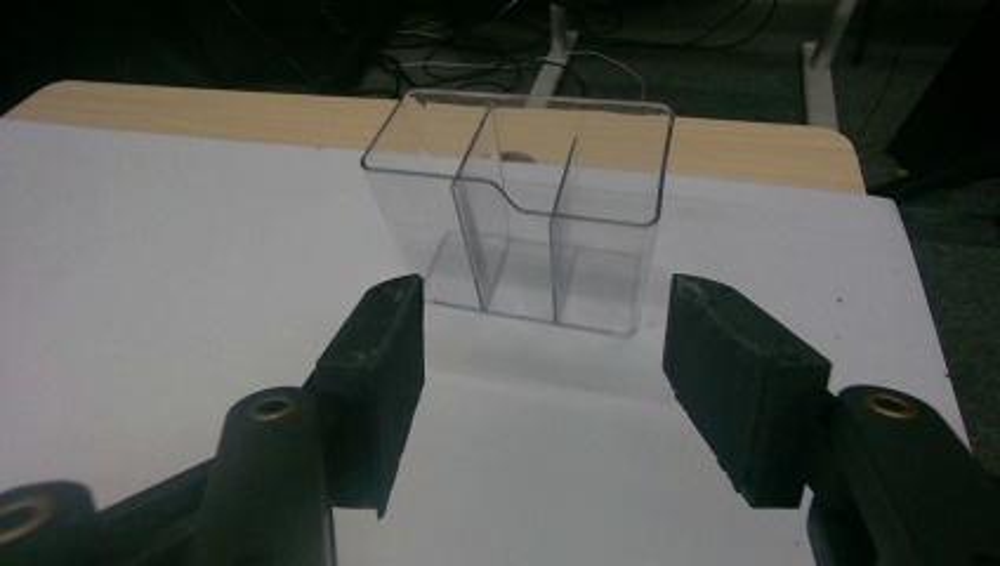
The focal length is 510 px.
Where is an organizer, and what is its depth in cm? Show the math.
Location: (515, 180)
Endpoints: (494, 313), (522, 98)
Apparent size = sqrt((522 - 494)^2 + (313 - 98)^2) = 217 px
Real size: about 11.4 cm
Depth = focal length * real size / apparent size = 510 * 11.4 / 217 = 26.8 cm
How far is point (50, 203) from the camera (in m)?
0.40
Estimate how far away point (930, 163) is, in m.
1.06
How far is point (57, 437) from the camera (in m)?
0.27
